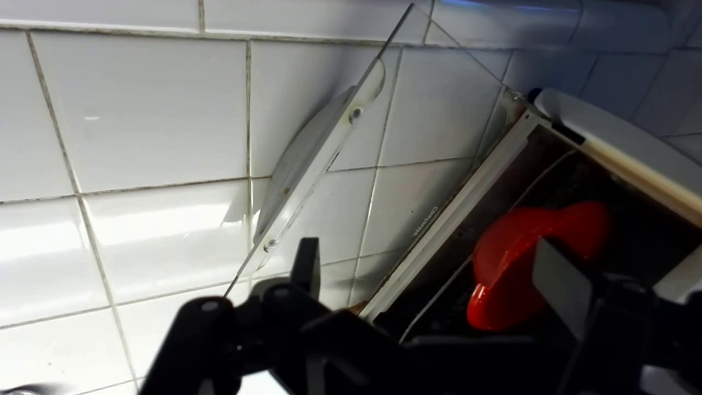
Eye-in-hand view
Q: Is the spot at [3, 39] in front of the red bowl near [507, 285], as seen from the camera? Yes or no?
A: yes
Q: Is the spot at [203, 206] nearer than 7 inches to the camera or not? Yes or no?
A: no
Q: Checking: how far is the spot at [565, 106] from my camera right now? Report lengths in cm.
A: approximately 33.6 centimeters
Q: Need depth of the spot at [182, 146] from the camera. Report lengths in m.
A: approximately 0.275 meters
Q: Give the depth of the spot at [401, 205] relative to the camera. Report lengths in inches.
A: approximately 15.8 inches
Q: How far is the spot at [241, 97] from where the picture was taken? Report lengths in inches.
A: approximately 10.7 inches
